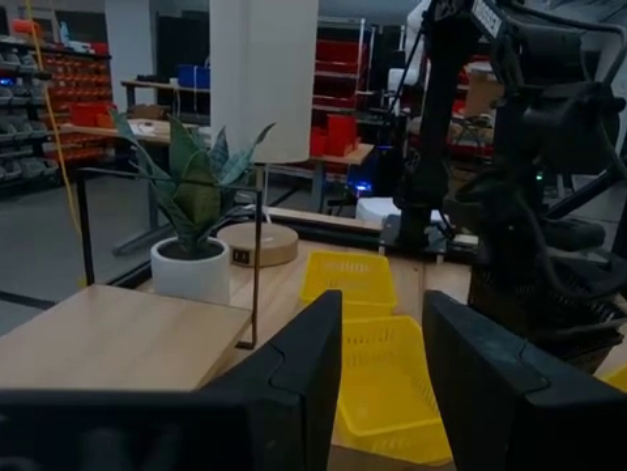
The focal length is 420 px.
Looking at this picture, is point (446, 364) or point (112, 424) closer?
point (112, 424)

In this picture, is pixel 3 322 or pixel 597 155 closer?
pixel 597 155

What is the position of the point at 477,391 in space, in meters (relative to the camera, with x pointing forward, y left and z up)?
(0.071, -0.029, -0.027)

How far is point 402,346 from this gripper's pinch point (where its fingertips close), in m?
0.385

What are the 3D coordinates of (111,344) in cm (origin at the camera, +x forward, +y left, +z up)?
(41.2, 18.9, -10.3)

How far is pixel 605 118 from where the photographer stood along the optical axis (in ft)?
1.131

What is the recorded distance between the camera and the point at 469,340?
0.075m

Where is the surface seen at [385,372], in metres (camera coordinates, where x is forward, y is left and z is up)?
(0.468, -0.082, -0.153)

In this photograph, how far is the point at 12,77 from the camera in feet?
12.325

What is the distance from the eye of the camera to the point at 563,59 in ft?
1.306

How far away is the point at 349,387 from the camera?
43.5cm

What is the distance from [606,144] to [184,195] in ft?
1.456

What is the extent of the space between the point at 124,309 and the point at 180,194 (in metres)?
0.144

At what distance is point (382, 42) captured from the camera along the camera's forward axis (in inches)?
143.50

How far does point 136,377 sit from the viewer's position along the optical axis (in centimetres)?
36.9

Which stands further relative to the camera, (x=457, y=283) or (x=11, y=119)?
(x=11, y=119)

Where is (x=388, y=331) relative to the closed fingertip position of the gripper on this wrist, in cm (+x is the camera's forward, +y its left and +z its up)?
(36.1, -6.5, -8.8)

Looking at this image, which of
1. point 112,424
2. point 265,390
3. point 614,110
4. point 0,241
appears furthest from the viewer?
point 0,241

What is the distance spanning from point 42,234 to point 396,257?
9.731 feet

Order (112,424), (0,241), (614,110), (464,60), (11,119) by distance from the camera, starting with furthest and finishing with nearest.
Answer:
(11,119) > (0,241) > (464,60) > (614,110) > (112,424)

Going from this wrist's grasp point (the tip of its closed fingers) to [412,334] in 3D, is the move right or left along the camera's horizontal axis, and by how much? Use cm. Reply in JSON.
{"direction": "right", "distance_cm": 9.1}

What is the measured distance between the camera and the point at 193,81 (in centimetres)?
428.1

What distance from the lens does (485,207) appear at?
1.371 feet

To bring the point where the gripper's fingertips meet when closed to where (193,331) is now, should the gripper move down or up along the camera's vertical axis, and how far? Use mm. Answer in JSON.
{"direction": "down", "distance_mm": 77}

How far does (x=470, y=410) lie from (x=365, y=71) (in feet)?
12.970

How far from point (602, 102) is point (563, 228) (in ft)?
0.397

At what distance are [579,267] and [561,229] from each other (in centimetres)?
4.0
